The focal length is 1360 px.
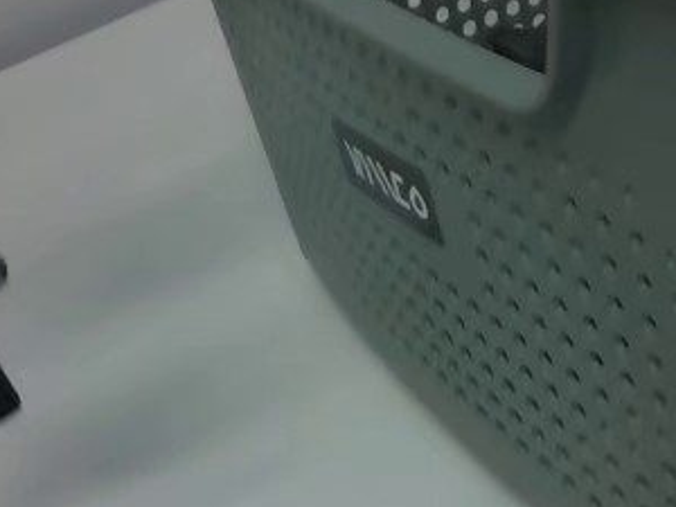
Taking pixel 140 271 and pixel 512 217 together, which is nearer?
pixel 512 217

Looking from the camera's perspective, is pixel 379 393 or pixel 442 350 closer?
pixel 442 350

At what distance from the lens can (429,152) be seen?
12.77 inches

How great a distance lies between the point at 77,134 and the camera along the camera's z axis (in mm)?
677

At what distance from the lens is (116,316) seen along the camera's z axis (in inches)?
21.04

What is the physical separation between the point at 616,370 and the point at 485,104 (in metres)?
0.066

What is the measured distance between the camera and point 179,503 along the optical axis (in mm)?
435

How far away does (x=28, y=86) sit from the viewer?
74.0cm

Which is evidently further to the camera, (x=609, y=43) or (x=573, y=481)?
(x=573, y=481)

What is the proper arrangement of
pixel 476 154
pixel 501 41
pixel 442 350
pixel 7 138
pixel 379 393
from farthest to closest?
1. pixel 7 138
2. pixel 501 41
3. pixel 379 393
4. pixel 442 350
5. pixel 476 154

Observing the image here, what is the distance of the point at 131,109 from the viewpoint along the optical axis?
68.4cm

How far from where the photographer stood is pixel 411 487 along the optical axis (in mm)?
412

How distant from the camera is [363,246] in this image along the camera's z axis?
410 mm

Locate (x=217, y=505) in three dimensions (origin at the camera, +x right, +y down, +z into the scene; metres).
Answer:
(-0.038, 0.080, 0.429)

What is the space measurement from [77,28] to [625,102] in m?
0.618

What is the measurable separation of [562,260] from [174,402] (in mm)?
222

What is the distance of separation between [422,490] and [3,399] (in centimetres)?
12.7

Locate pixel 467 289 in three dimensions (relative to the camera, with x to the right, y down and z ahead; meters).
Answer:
(0.033, 0.009, 0.343)

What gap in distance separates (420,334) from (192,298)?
15.7cm

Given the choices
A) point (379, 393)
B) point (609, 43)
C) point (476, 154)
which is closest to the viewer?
point (609, 43)

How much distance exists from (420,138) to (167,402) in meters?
0.193

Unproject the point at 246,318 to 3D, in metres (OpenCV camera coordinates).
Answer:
(-0.034, 0.024, 0.509)

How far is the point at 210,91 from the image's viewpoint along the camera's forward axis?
26.69 inches
